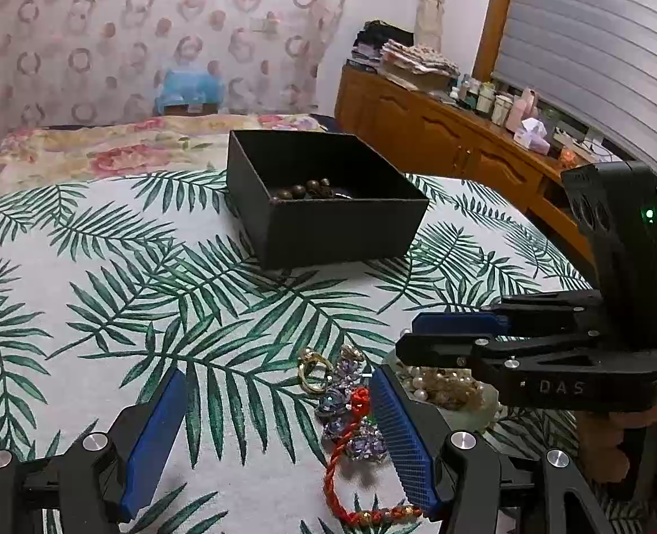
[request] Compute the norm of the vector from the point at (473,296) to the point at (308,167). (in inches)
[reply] Close to 7.7 in.
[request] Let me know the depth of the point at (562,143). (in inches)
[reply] Estimated at 50.9 in.
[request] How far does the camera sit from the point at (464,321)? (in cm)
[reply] Somewhere near 19.8 cm.
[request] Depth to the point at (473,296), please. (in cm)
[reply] It's roughly 27.6 cm from the lens.
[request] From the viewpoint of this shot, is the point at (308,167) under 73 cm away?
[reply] yep
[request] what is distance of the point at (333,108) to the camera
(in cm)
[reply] Approximately 223.4 cm.
